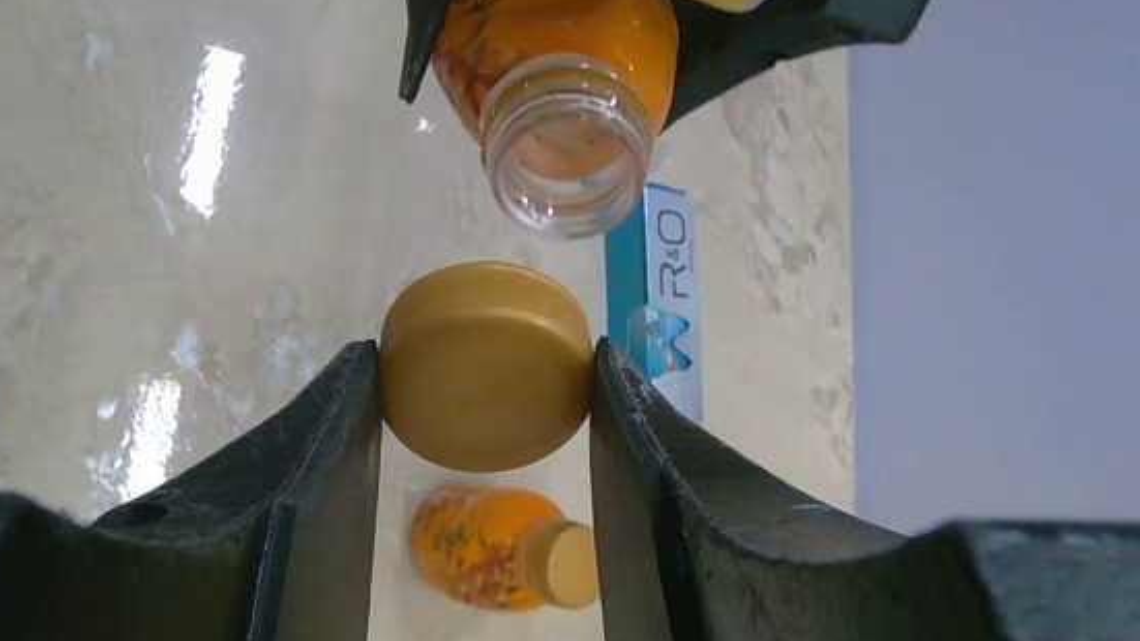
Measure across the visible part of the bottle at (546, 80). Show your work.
True size ≈ 6.5 cm
Opposite edges: (437, 43), (666, 122)
Size in the image = √((666 - 437)² + (122 - 43)²) = 242 px
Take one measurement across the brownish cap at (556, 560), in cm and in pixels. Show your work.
True size ≈ 3.9 cm
Opposite edges: (552, 520), (561, 606)
Size in the image = √((561 - 552)² + (606 - 520)²) = 86 px
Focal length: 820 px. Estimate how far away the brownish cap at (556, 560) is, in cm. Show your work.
Distance = focal length · true size / size in the image = 820 · 3.9 / 86 = 37.2 cm
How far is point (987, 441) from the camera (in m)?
0.621
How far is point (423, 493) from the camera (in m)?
0.478
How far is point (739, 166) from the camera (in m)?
0.675
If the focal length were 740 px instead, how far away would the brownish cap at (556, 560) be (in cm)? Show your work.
Distance = focal length · true size / size in the image = 740 · 3.9 / 86 = 33.6 cm
